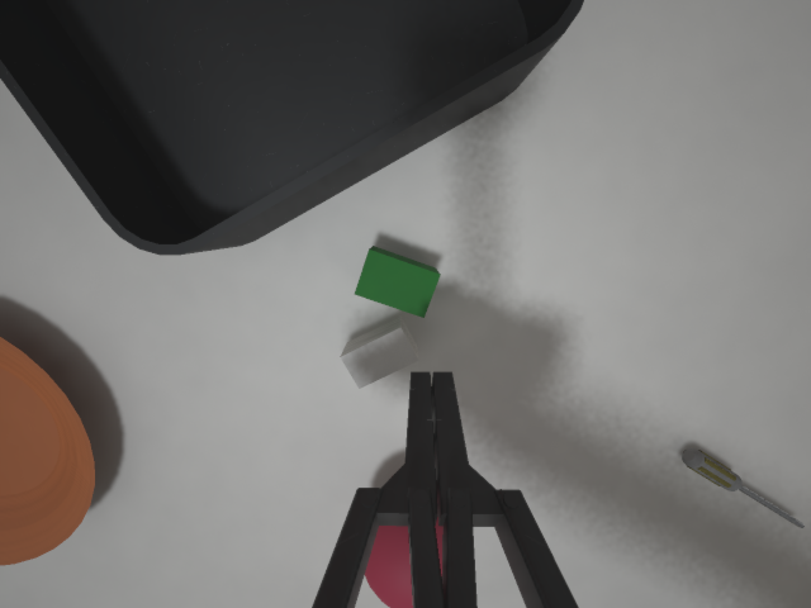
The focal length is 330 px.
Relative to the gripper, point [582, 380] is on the right.
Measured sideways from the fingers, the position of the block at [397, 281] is 0.015m to the left.
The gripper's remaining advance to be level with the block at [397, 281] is 0.060m.
